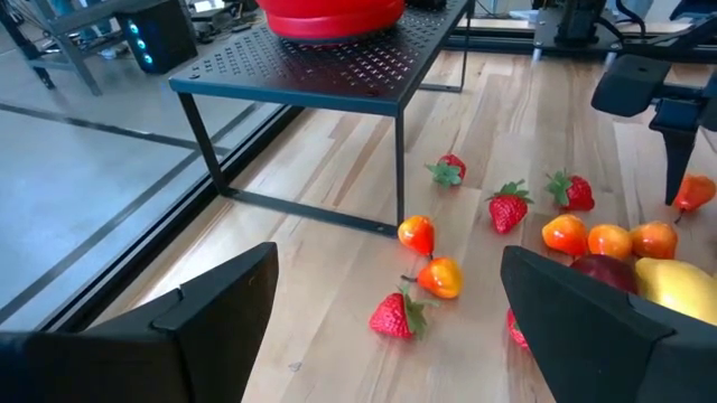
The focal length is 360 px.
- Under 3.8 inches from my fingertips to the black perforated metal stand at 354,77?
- No.
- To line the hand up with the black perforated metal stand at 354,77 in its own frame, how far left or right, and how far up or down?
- Left by 0.6 inches / up by 2.0 inches.
